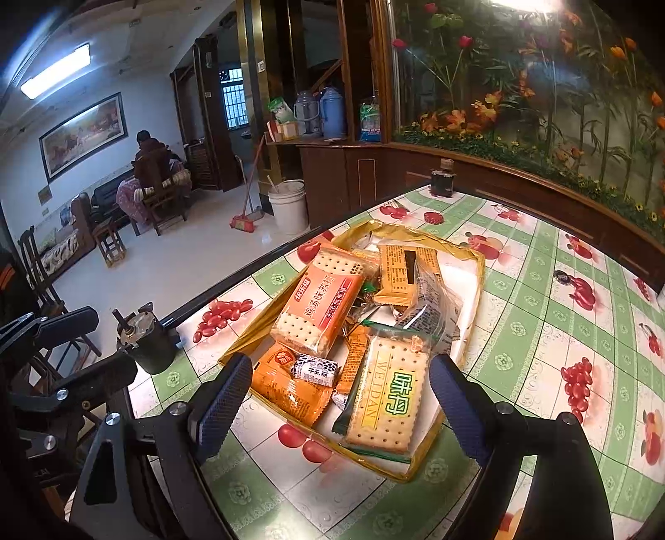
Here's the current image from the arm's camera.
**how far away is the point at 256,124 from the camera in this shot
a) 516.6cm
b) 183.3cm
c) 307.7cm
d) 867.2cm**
b

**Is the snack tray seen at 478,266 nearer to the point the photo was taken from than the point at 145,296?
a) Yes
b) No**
a

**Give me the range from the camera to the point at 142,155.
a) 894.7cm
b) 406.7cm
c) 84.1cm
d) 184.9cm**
d

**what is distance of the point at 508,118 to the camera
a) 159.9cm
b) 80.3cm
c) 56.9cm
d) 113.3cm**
b

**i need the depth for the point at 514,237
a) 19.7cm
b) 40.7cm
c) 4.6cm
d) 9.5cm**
b

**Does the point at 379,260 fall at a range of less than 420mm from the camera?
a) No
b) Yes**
b

